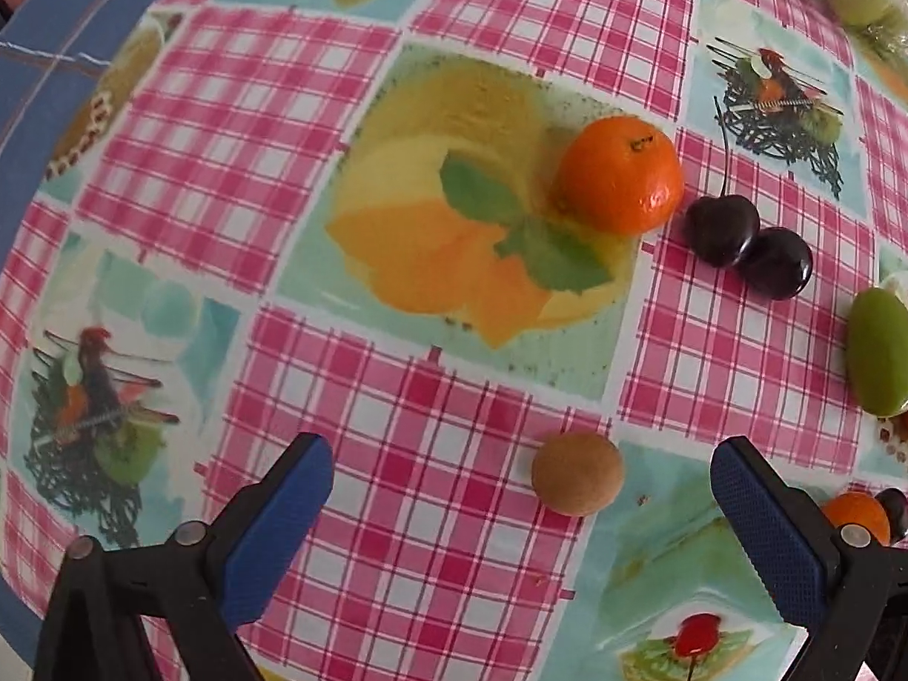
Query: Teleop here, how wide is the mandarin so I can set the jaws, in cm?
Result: About 4.0cm.
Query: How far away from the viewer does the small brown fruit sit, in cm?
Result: About 12.0cm.
